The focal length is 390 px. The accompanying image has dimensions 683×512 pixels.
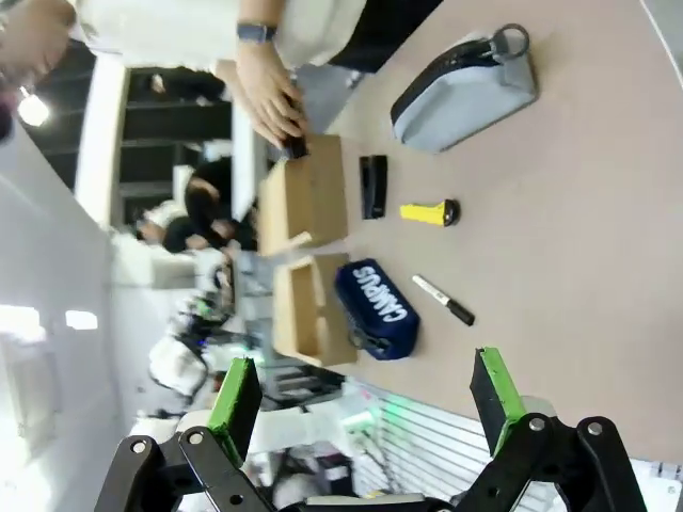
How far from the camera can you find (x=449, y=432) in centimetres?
75.4

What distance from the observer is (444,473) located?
762 millimetres

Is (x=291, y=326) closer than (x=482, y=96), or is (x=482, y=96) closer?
(x=482, y=96)

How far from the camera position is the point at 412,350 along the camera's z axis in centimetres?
62.1

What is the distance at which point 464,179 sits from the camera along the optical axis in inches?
19.40

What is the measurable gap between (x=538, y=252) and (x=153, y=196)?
5704 mm

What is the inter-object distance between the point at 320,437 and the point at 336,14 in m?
1.030

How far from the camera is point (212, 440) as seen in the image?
3.74 inches

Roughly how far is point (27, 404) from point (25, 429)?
194 mm

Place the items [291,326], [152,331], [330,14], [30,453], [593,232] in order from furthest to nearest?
1. [152,331]
2. [30,453]
3. [291,326]
4. [330,14]
5. [593,232]

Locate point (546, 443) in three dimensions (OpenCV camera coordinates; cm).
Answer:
(5.4, 4.7, 8.5)

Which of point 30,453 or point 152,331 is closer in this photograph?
point 30,453

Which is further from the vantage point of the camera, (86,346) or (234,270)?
(86,346)

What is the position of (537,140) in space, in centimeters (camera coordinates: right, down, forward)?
(21.4, -13.6, 37.1)

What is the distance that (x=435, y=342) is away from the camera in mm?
570

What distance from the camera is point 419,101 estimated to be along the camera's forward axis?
41.7cm

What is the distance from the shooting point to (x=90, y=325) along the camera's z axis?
3.839 metres

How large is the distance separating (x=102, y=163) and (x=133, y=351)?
2.709 metres

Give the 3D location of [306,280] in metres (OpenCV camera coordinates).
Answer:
(-0.085, 0.037, 0.994)

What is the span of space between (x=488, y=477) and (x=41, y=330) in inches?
138.04

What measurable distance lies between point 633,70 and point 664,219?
13.6 cm

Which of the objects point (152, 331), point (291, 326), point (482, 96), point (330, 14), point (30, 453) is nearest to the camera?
point (482, 96)

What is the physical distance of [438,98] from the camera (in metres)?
0.404
